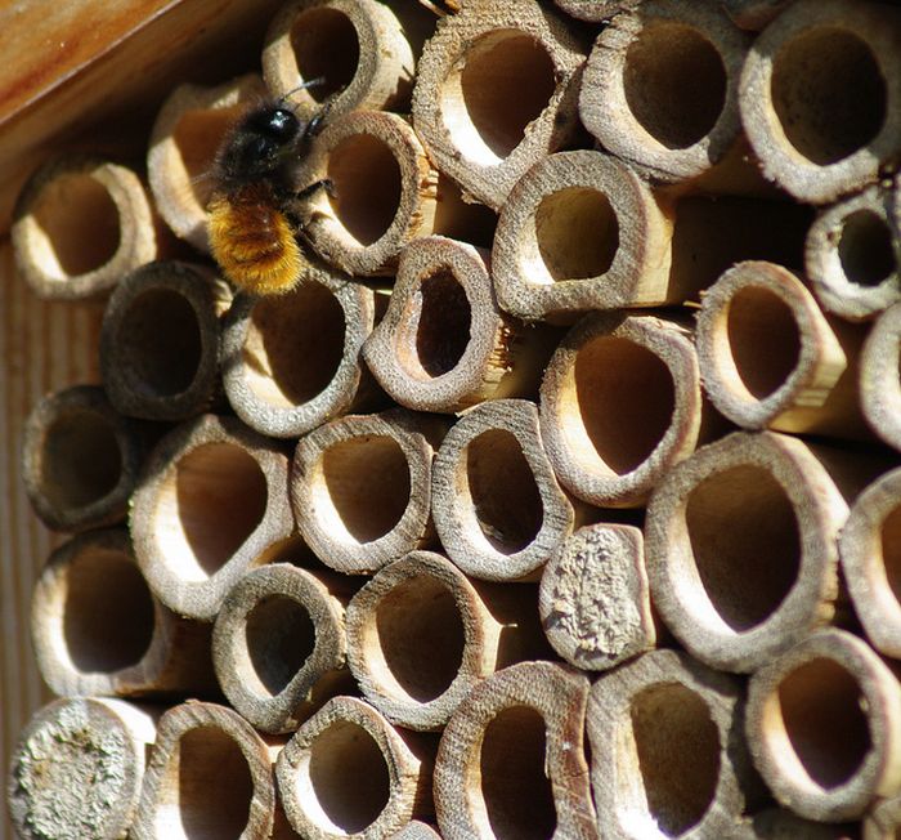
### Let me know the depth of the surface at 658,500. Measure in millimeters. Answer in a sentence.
It's 123 mm away.

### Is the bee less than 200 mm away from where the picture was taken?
yes

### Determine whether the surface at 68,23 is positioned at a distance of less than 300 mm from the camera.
yes

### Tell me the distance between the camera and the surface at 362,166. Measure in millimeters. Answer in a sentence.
The depth is 144 mm.

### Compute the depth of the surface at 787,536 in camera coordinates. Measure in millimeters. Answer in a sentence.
It's roughly 129 mm from the lens.

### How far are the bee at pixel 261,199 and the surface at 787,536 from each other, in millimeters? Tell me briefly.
40 mm or so.

